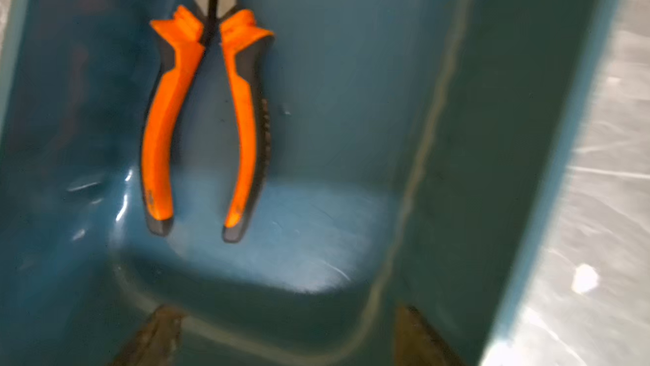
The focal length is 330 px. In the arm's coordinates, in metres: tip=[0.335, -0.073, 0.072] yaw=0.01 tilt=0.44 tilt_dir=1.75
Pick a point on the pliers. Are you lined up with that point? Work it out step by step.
Pliers: pixel (187, 31)
Where the gripper would land: (291, 241)
Gap right in the picture ≈ -0.044 m
Gap up in the picture ≈ 0.090 m
Picture right, in the arm's axes = (cos(yaw), sin(yaw)) = (cos(0.01), sin(0.01)) = (1.000, 0.010)
Picture up, in the arm's axes = (-sin(yaw), cos(yaw)) = (-0.010, 1.000)
Move = gap right · picture right + gap up · picture up = -0.044 · (1.000, 0.010) + 0.090 · (-0.010, 1.000) = (-0.045, 0.090) m
New position = tip + move = (0.335, -0.073) + (-0.045, 0.090) = (0.290, 0.017) m
Length of the move = √((-0.045)² + 0.090²) = 0.101 m
Lined up (within 0.02 m)? 0.101 ≥ 0.02, so no
